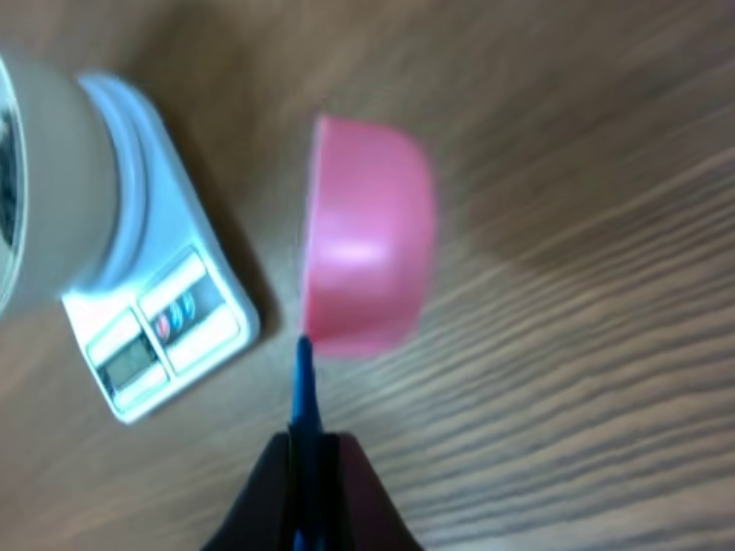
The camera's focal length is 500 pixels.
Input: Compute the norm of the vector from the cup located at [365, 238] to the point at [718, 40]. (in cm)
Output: Roughly 14.5 centimetres.
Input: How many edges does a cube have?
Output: Twelve edges
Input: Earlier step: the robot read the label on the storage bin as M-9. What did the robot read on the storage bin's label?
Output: The storage bin's label read M-9.
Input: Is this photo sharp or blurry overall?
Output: Blurry overall
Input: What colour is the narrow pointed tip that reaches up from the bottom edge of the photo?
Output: The narrow pointed tip is blue.
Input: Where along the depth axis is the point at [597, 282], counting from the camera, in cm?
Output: 20.1 centimetres from the camera.
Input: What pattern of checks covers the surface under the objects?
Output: The surface has no checks; it has a streaky wood-grain pattern.
